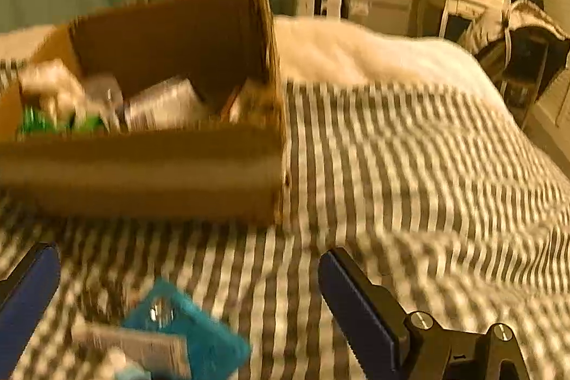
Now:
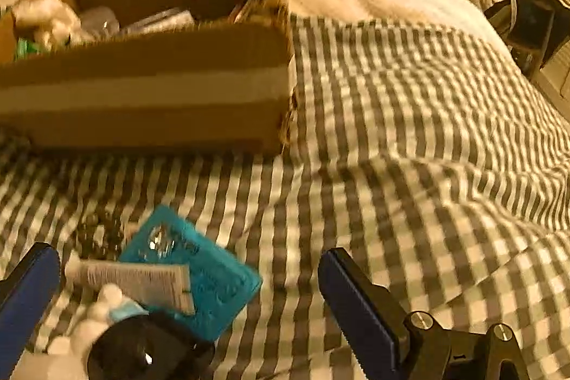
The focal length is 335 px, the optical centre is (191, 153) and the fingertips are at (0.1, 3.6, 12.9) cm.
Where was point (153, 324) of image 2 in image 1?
out of view
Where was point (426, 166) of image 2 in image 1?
[408, 245]
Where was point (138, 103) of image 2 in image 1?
[140, 185]
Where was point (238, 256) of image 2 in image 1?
[231, 326]
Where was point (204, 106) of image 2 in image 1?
[203, 189]
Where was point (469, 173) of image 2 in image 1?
[449, 249]
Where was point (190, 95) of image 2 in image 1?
[190, 180]
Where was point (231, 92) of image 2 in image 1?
[228, 178]
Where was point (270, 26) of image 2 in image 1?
[265, 127]
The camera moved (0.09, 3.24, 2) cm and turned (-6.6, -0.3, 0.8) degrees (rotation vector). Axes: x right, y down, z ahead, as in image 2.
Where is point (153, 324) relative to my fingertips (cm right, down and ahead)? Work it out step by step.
Same point in image 1: out of view, so can't triangulate
Depth by eye ≈ 17.2 cm
Right of the camera ≈ -2.1 cm
Down from the camera ≈ 9.7 cm
From the fingertips = (right, down, depth) - fingertips = (-2.1, 9.7, 17.2) - (0.1, 3.6, 12.9) = (-2.2, 6.1, 4.3) cm
Is that point where the fingertips would close? no
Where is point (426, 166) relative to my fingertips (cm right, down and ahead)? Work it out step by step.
Same point in image 1: (408, 245)
Lens distortion: too large to triangulate
Depth by eye ≈ 18.9 cm
Right of the camera ≈ 16.2 cm
Down from the camera ≈ 0.9 cm
From the fingertips = (right, down, depth) - fingertips = (16.2, 0.9, 18.9) - (0.1, 3.6, 12.9) = (16.1, -2.7, 6.0) cm
Is that point where the fingertips would close? no
